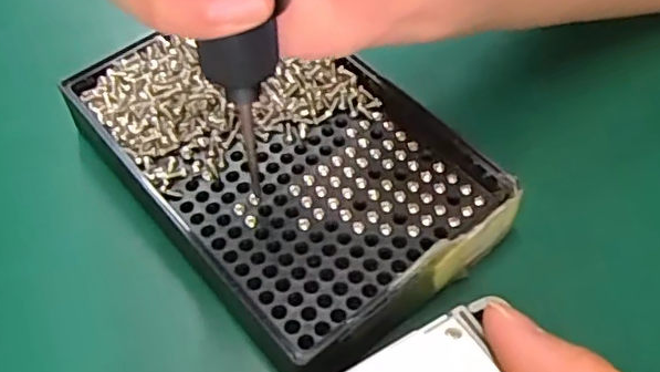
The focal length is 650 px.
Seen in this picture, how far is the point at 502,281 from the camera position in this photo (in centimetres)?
20.7

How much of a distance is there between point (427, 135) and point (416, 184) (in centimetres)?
2.0

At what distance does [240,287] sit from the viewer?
0.19 m

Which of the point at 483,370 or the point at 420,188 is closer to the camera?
the point at 483,370

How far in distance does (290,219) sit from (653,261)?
12.0 centimetres

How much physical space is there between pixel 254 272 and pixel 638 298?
0.12 metres

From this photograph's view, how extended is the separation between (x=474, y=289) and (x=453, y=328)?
0.113ft

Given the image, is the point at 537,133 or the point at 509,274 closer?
the point at 509,274

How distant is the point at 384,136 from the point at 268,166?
0.138 feet

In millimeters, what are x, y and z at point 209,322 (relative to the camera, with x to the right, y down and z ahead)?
(-38, 43, 203)

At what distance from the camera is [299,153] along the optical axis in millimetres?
222

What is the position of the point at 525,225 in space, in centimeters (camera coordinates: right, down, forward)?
(6.6, 1.3, 21.9)

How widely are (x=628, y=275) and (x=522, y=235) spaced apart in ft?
0.12

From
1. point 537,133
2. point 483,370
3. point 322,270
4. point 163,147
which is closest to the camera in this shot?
point 483,370

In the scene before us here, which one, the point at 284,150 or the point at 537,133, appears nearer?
the point at 284,150

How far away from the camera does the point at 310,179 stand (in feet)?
0.71

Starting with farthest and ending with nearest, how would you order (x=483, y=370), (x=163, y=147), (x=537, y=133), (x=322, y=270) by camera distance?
(x=537, y=133), (x=163, y=147), (x=322, y=270), (x=483, y=370)

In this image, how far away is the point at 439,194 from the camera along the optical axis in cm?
21.2

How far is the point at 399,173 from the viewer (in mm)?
217

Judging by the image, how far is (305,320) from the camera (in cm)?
18.7

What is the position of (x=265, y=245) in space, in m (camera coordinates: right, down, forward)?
(-0.020, 0.018, 0.201)

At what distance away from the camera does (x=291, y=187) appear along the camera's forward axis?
213 millimetres

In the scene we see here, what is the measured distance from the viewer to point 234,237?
0.20 metres
